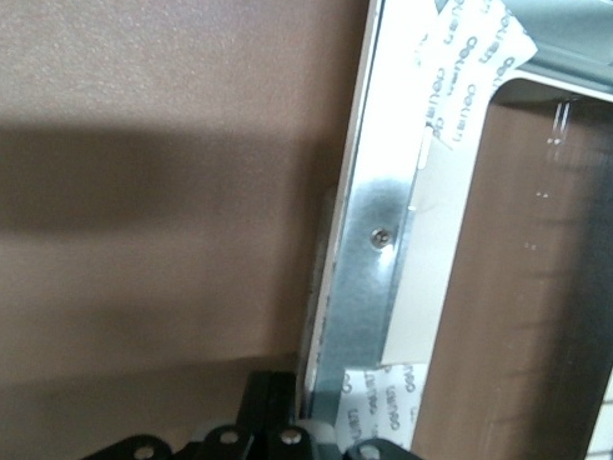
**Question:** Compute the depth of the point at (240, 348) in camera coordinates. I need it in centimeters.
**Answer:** Maybe 16.4 cm.

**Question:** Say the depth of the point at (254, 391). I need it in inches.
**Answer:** Its depth is about 5.3 in.

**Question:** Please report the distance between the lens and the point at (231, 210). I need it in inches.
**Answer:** Close to 6.0 in.

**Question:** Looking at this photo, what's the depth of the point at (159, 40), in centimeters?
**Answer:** I'd say 13.2 cm.

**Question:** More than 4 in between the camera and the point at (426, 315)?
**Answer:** yes

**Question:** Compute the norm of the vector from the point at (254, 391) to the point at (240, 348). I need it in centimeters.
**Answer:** Straight line: 3.1 cm.

